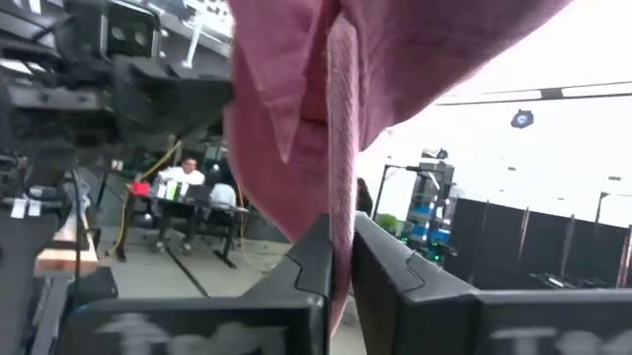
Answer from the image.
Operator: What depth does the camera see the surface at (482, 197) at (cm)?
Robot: 375.3 cm, roughly.
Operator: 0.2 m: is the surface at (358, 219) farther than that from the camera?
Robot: no
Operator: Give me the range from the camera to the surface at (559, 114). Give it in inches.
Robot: Around 138.9 in.
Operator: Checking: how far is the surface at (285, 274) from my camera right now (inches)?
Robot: The surface at (285, 274) sits about 2.6 in away.
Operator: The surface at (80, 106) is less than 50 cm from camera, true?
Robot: yes
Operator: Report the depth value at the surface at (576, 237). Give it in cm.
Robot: The depth is 329.4 cm.
